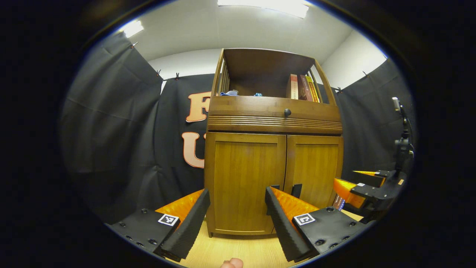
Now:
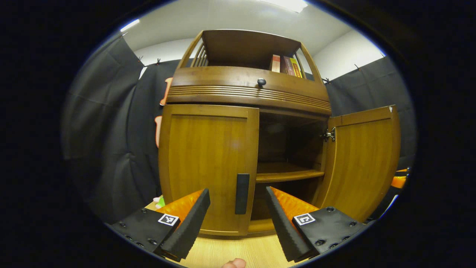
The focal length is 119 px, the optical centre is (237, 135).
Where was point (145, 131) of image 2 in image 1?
[171, 146]
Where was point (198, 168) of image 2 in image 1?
[238, 183]
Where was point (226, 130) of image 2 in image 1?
[262, 154]
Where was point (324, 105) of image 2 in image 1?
[337, 126]
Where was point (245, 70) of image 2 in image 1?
[272, 100]
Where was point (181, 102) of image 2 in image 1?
[223, 130]
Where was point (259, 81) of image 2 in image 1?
[285, 111]
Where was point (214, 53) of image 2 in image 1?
[235, 72]
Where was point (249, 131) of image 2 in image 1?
[279, 153]
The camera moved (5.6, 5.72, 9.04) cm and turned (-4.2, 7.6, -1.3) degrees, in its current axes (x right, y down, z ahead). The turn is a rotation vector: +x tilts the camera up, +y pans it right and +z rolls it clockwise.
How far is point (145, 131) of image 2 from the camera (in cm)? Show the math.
Match in image 1: (171, 146)
Lens distortion: too large to triangulate
Estimated depth ≈ 75.8 cm
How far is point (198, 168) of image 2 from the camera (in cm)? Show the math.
Match in image 1: (238, 183)
Lens distortion: too large to triangulate
Estimated depth ≈ 29.5 cm
